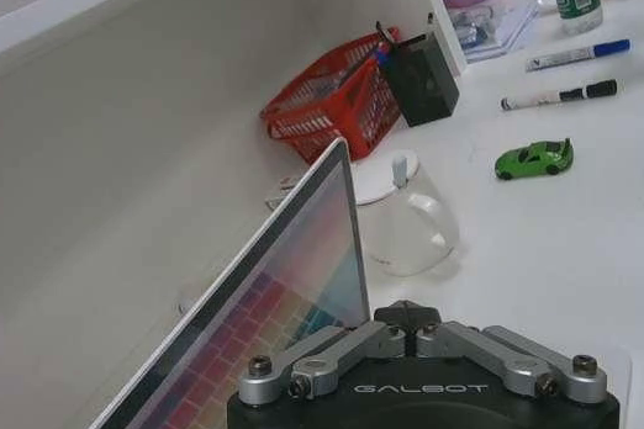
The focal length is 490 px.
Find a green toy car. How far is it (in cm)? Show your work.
Pixel: (539, 159)
Edge pixels: (495, 164), (572, 155)
Size in pixels = √((572 - 495)² + (164 - 155)²) = 78 px
True size ≈ 7.9 cm
Distance from the camera = focal length × true size / size in pixels = 490 × 7.9 / 78 = 49.6 cm
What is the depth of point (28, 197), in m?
0.527
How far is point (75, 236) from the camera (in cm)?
56.1
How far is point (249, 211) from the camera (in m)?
0.753
